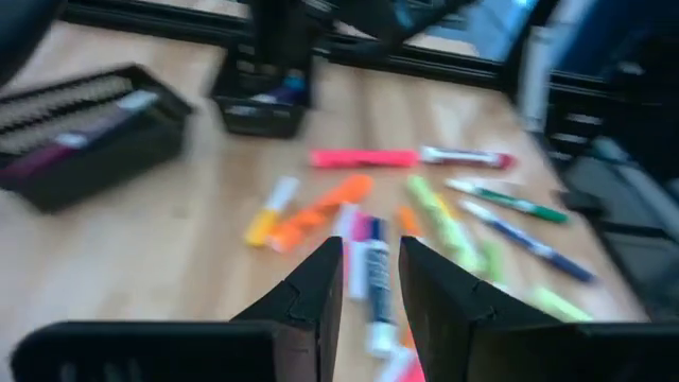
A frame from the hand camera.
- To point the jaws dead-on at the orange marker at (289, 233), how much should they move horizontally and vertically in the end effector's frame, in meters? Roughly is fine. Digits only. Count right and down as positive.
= (-0.06, 0.08)
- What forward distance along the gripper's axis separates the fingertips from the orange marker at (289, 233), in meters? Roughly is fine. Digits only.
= 0.17
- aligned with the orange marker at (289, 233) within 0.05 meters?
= No.
